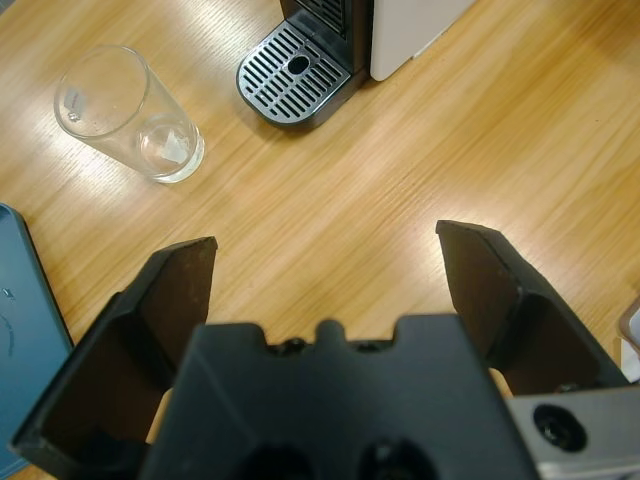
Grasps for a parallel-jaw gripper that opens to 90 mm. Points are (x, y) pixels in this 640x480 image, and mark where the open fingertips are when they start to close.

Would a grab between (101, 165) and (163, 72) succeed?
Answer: Yes

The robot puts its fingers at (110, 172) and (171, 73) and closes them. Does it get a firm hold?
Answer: Yes

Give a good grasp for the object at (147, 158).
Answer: [[83, 157], [153, 63]]

